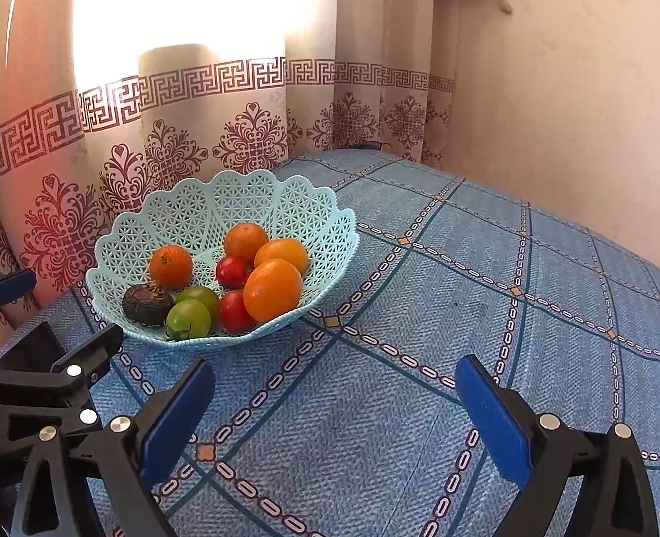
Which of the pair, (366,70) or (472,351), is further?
(366,70)

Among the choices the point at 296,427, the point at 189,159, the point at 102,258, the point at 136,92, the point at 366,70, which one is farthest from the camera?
the point at 366,70

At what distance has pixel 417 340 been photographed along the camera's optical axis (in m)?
0.207

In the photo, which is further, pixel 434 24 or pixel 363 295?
pixel 434 24

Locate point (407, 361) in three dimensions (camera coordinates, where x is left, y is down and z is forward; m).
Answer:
(-0.052, 0.063, 0.193)

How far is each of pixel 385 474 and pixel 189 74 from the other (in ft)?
1.649

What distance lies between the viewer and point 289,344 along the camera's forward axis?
0.202 meters

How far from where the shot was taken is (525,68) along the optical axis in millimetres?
685

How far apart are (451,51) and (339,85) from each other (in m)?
0.580

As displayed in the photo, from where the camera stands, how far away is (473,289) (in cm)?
25.3

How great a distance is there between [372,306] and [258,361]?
0.317ft

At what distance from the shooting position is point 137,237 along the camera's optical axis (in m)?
0.238

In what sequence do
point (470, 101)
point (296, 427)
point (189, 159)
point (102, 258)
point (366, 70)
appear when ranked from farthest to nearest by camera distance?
point (470, 101) → point (366, 70) → point (189, 159) → point (102, 258) → point (296, 427)

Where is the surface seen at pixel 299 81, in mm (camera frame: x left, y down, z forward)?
(54, -329, 458)

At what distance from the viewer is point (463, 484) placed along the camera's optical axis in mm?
125

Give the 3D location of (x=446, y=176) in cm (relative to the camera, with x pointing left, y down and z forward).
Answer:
(-20.6, -16.3, 48.9)

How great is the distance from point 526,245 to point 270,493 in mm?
358

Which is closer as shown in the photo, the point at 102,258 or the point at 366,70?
the point at 102,258

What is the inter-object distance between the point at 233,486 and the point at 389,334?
145 mm

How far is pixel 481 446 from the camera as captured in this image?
0.466 ft

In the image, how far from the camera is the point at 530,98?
72.8 cm

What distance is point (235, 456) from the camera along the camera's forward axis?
137mm

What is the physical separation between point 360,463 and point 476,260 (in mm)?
227
